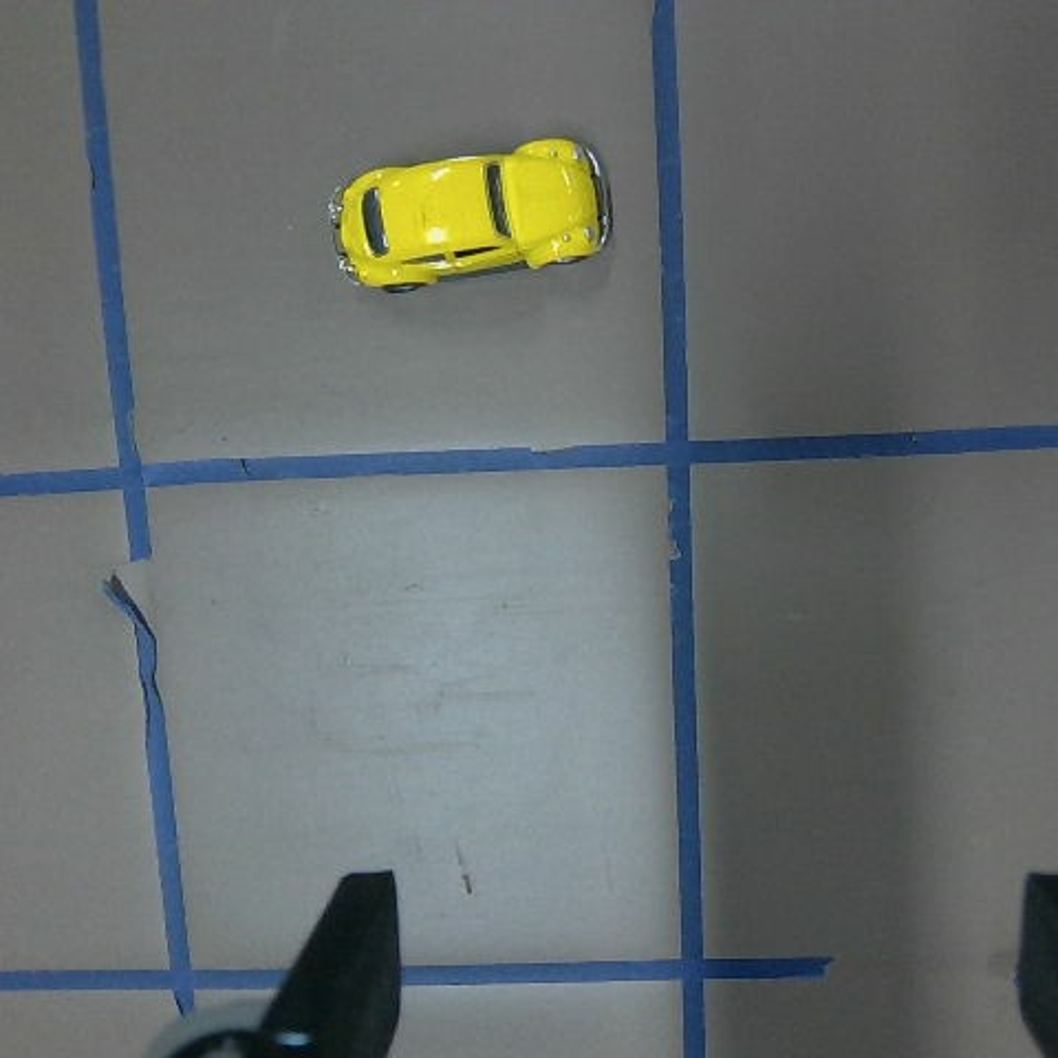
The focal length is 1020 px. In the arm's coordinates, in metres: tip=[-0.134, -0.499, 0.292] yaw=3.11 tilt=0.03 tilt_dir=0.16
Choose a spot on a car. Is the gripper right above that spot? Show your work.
Car: pixel (532, 208)
Spot straight below the gripper: (674, 590)
Error right in the picture ~ -0.056 m
Error up in the picture ~ 0.157 m
Picture right, in the arm's axes = (cos(yaw), sin(yaw)) = (cos(3.11), sin(3.11)) = (-1.000, 0.032)
Picture up, in the arm's axes = (-sin(yaw), cos(yaw)) = (-0.032, -1.000)
Move = error right * picture right + error up * picture up = -0.056 * (-1.000, 0.032) + 0.157 * (-0.032, -1.000) = (0.051, -0.159) m
Goal = tip + move = (-0.134, -0.499) + (0.051, -0.159) = (-0.083, -0.658) m
Distance to move = sqrt(0.051**2 + (-0.159)**2) = 0.167 m
Lined up (within 0.02 m)? 0.167 >= 0.02, so no
